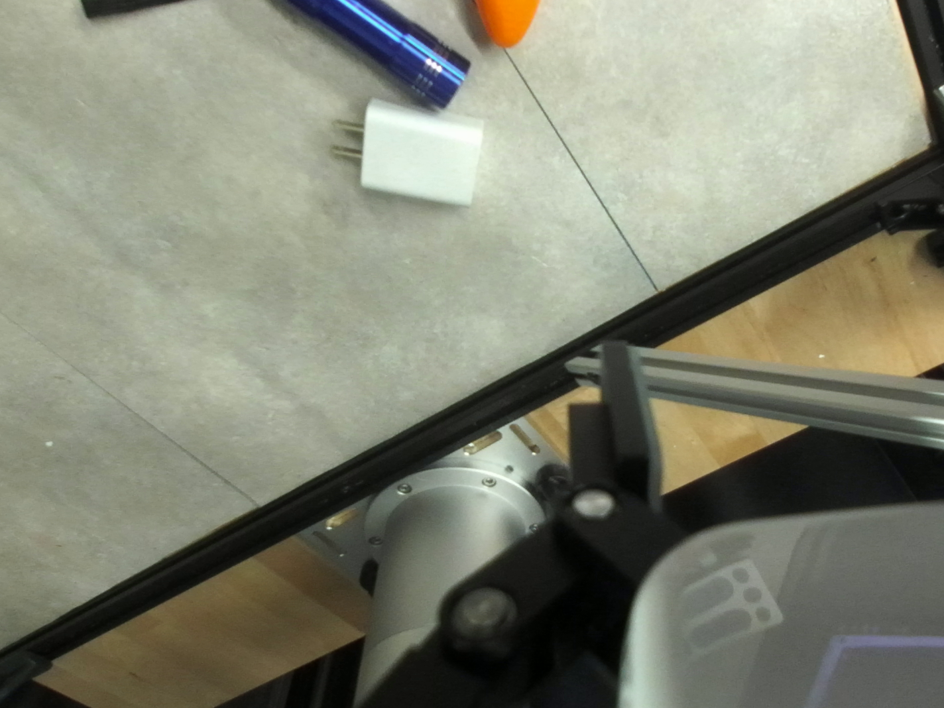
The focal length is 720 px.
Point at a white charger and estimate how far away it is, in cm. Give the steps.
Position in the image: (417, 154)
Opposite edges: (398, 193), (413, 109)
Size in pixels = sqrt((413 - 398)^2 + (193 - 109)^2) = 85 px
Actual size ≈ 3.9 cm
Depth = focal length * actual size / size in pixels = 720 * 3.9 / 85 = 33.0 cm
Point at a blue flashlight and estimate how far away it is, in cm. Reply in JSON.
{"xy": [434, 82], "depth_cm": 31.2}
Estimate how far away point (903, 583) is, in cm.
7.4
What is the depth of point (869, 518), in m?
0.08
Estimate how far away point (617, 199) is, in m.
0.37
